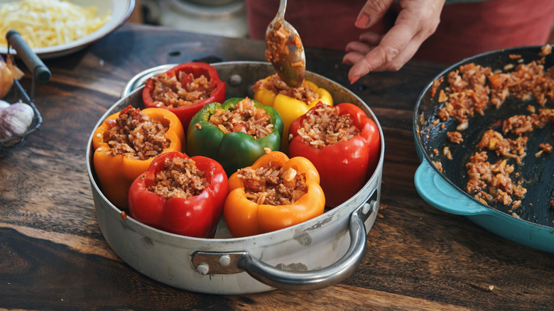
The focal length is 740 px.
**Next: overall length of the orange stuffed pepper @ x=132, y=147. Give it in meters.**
0.097

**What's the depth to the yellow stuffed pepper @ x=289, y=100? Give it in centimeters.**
78.8

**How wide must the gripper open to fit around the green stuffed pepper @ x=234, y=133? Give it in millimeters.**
97

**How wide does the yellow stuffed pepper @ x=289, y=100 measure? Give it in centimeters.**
8.5

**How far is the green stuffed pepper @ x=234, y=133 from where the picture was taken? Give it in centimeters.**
73.3

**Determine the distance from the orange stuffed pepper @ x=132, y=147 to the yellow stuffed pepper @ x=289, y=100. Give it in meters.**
0.175

